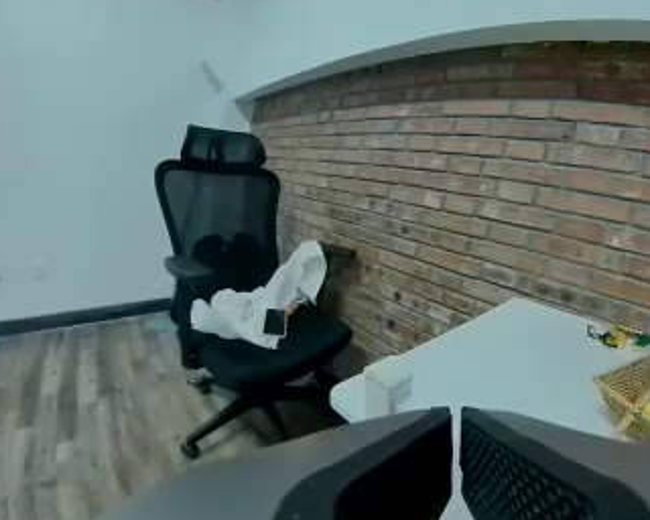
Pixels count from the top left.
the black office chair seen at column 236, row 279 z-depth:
50.2 inches.
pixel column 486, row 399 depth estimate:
13.0 inches.
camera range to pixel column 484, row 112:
28.0 inches.
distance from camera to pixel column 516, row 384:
13.7 inches.
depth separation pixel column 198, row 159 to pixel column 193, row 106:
28.5 inches.
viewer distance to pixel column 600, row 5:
13.2 inches.
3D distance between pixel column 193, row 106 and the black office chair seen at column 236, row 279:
50.8 inches.
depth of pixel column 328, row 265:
47.3 inches.
